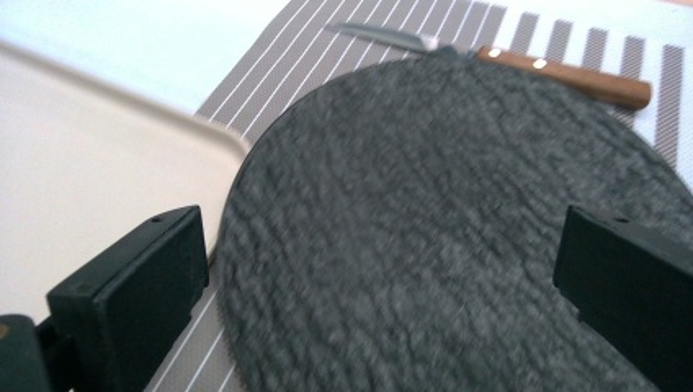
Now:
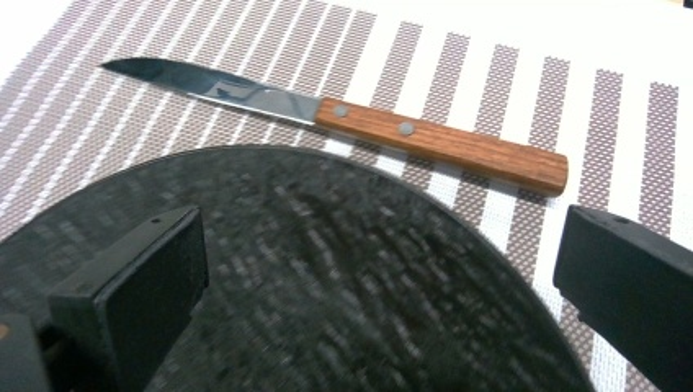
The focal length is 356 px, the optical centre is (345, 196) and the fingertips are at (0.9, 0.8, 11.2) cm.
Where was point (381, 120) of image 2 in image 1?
[522, 59]
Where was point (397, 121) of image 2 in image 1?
[533, 60]
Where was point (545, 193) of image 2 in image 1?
[635, 104]
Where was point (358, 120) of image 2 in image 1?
[507, 59]
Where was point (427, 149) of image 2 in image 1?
[554, 76]
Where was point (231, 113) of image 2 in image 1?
[416, 54]
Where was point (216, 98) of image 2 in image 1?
[404, 45]
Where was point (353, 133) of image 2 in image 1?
[504, 66]
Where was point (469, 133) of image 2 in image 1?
[580, 68]
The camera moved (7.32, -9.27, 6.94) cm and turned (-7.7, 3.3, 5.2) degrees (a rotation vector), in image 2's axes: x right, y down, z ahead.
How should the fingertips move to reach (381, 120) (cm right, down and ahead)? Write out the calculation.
Match in image 1: (522, 59)
Lens distortion: small
Corrected for the turn = (522, 59) rotated by (7.7, -3.3, -5.2) degrees = (492, -10)
Parallax in y = -10 - 120 = -130 px
Pixels from centre = -10 - 196 = -206 px
Depth = (focal length * move down - pixels from centre * move ahead) / parallax = (356 * (-9.27) - (-206) * 6.94) / (-130) = (-3300.12 - (-1429.64)) / (-130) = -1870.48 / (-130) = 14.4 cm
Right of the camera = (x - centre x) * depth / focal length = (381 - 345) * 14.4 / 356 = 1.5 cm
Down from the camera = (y - centre y) * depth / focal length = (120 - 196) * 14.4 / 356 = -3.1 cm
Offset = (right, down, depth) - fingertips = (1.5, -3.1, 14.4) - (0.9, 0.8, 11.2) = (0.6, -3.9, 3.2) cm
Between the fingers? no
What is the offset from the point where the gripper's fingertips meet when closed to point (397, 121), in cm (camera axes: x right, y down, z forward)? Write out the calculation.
Match in image 1: (533, 60)
Lens distortion: small
Corrected for the turn = (533, 60) rotated by (7.7, -3.3, -5.2) degrees = (503, -10)
Parallax in y = -10 - 121 = -131 px
Pixels from centre = -10 - 196 = -206 px
Depth = (focal length * move down - pixels from centre * move ahead) / parallax = (356 * (-9.27) - (-206) * 6.94) / (-131) = (-3300.12 - (-1429.64)) / (-131) = -1870.48 / (-131) = 14.3 cm
Right of the camera = (x - centre x) * depth / focal length = (397 - 345) * 14.3 / 356 = 2.1 cm
Down from the camera = (y - centre y) * depth / focal length = (121 - 196) * 14.3 / 356 = -3.0 cm
Offset = (right, down, depth) - fingertips = (2.1, -3.0, 14.3) - (0.9, 0.8, 11.2) = (1.2, -3.8, 3.1) cm
Between the fingers? no
